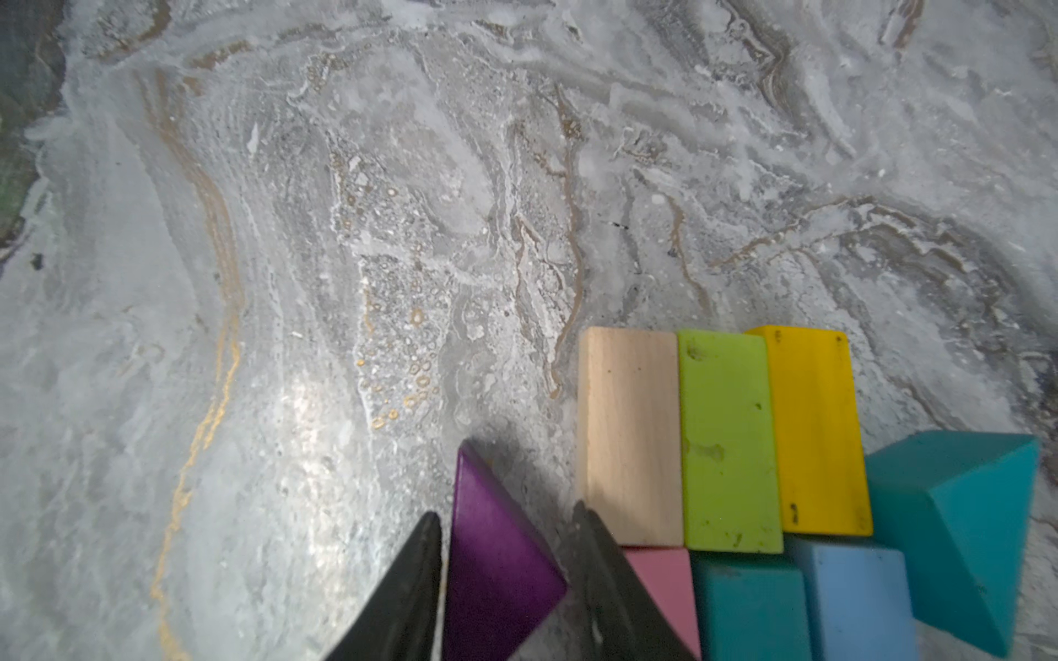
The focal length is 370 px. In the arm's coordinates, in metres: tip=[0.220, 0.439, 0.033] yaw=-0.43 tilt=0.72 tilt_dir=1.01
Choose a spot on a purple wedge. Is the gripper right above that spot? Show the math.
Purple wedge: at (497, 571)
Spot straight below the gripper: (515, 533)
Error right in the image ≈ -0.006 m
Error up in the image ≈ -0.005 m
Image right, in the arm's axes = (cos(yaw), sin(yaw)) = (cos(-0.43), sin(-0.43)) = (0.909, -0.417)
Image up, in the arm's axes = (-sin(yaw), cos(yaw)) = (0.417, 0.909)
Move = error right * image right + error up * image up = -0.006 * (0.909, -0.417) + (-0.005) * (0.417, 0.909) = (-0.008, -0.002) m
Goal = tip + move = (0.220, 0.439) + (-0.008, -0.002) = (0.212, 0.437) m
Length of the move = sqrt((-0.008)^2 + (-0.002)^2) = 0.008 m
Lined up (within 0.02 m)? 0.008 < 0.02, so yes
